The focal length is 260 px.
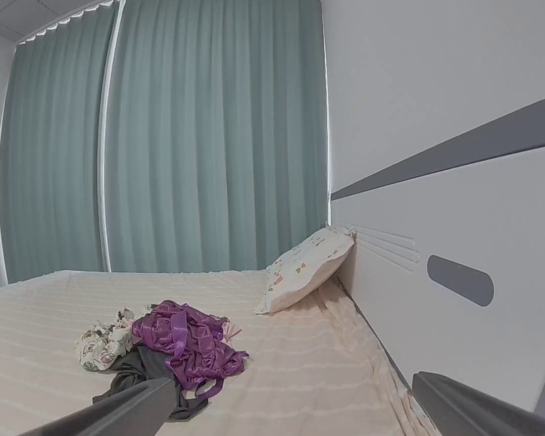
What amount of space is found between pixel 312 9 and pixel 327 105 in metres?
0.848

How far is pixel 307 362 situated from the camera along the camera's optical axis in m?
0.561

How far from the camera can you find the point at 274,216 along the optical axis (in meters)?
1.893

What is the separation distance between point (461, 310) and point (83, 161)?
260.0 centimetres

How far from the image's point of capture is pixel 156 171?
6.333 feet

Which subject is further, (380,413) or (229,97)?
(229,97)

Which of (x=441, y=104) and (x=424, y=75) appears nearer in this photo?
(x=441, y=104)

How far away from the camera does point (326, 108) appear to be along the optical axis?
5.973 ft

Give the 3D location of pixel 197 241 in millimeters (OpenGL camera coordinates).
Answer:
(-559, -167, -1921)

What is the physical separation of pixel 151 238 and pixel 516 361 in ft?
7.022

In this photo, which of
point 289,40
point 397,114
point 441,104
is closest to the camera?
point 441,104

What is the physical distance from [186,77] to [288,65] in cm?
78.5

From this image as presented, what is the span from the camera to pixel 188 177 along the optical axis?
1912 mm

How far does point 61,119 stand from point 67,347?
2326 mm

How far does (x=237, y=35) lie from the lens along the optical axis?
185.8cm

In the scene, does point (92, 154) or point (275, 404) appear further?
point (92, 154)

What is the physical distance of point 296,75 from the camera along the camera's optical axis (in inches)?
72.10

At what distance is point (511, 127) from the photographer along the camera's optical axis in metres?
0.194

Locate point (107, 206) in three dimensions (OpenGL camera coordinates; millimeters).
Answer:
(-1357, 121, -1972)

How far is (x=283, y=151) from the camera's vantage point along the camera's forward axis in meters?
1.878

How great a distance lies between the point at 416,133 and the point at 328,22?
1.604 metres

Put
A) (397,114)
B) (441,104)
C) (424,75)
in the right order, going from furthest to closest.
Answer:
1. (397,114)
2. (424,75)
3. (441,104)

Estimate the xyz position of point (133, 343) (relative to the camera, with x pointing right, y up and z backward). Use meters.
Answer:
(-0.342, -0.295, -0.549)
